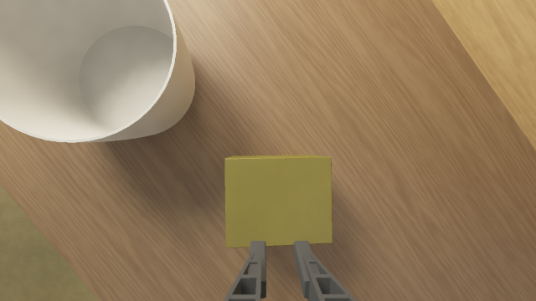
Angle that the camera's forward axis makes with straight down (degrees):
4
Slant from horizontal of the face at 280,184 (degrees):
0
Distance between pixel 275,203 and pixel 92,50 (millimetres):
324
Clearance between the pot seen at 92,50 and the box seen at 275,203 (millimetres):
79
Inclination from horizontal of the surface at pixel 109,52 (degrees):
0
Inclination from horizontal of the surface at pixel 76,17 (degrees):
82
